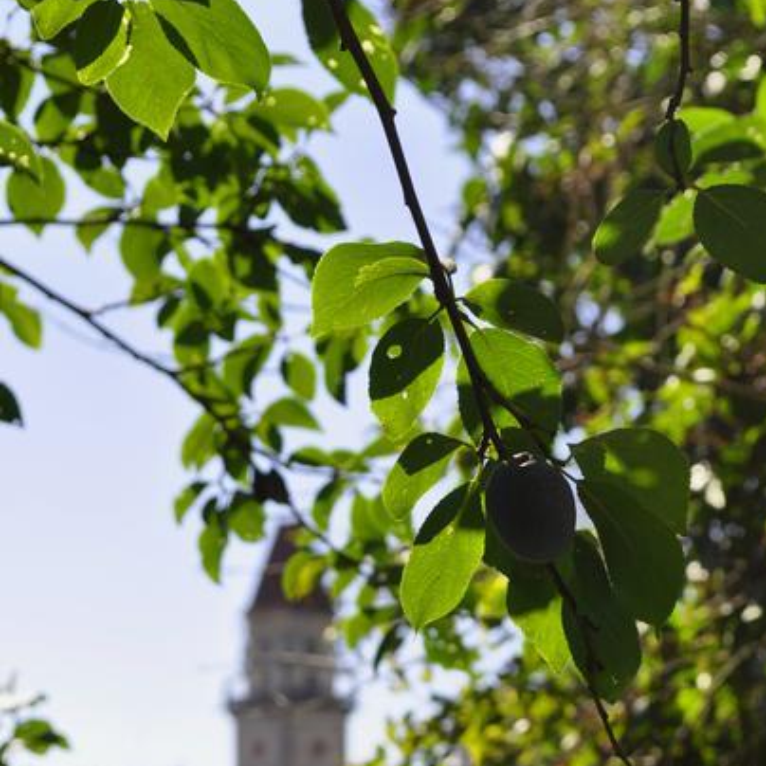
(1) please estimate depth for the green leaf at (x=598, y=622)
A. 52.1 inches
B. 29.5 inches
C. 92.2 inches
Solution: B. 29.5 inches
